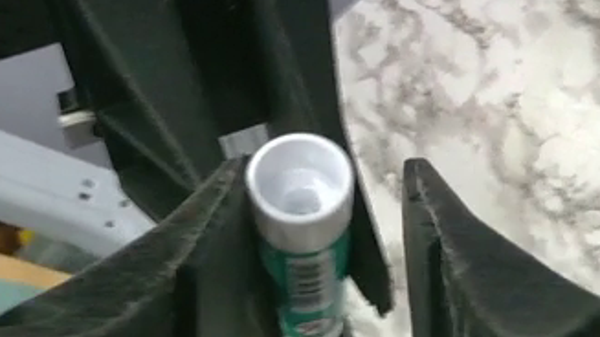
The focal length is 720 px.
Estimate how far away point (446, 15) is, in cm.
69.6
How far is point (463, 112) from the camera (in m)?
0.622
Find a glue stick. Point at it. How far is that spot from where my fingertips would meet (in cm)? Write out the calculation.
Where the fingertips would meet: at (335, 172), depth ≈ 14.9 cm
Glue stick: at (298, 174), depth ≈ 13.4 cm
Forward = object depth - fingertip depth = 13.4 - 14.9 = -1.5 cm
Right of the fingertips ≈ -0.6 cm
Down from the fingertips ≈ -0.1 cm
Distance = √(forward² + right² + down²) = √((-1.5)² + (-0.6)² + (-0.1)²) = 1.6 cm
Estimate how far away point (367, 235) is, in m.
0.157
